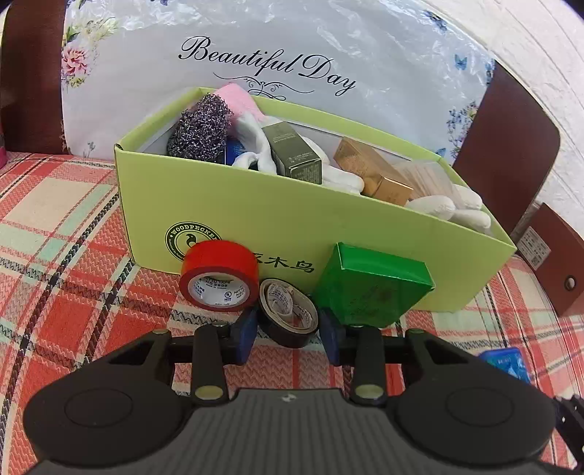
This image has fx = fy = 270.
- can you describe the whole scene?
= a black two-fingered gripper reaches in from the bottom over a red plaid cloth, where a black roll, a red ring-shaped object and a green block sit in front of an open green box. the box is packed with mixed items, including something pink, something dark and speckled, and some white and brown pieces. behind it there's a silvery sheet with flowers and the words 'beautiful day', with dark reddish chairs around the edges.
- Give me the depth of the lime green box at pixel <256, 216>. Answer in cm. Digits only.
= 13.5
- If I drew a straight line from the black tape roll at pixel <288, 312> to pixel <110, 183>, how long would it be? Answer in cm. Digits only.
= 21.1
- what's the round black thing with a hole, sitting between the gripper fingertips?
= it looks like a roll of black tape.
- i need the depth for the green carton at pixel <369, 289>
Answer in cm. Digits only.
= 14.5
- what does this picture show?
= a gripper is reaching toward a black roll on a plaid cloth, with a red ring-shaped object, a green block and a green box full of odds and ends close by.
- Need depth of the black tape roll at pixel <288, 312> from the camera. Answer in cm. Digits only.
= 15.2
